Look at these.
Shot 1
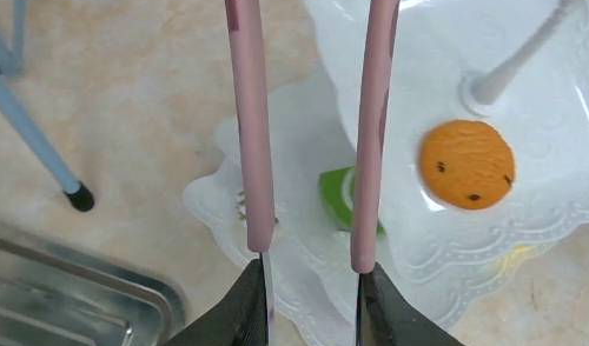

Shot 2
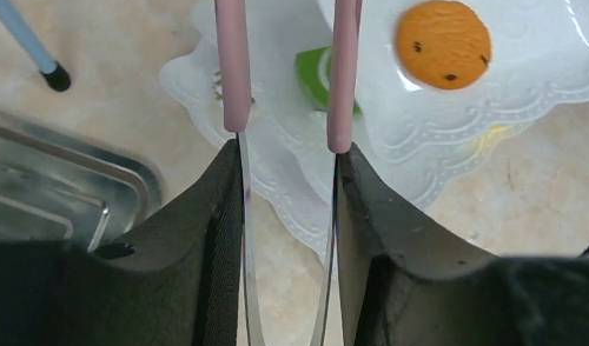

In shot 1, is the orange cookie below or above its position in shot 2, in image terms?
below
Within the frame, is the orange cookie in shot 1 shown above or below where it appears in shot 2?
below
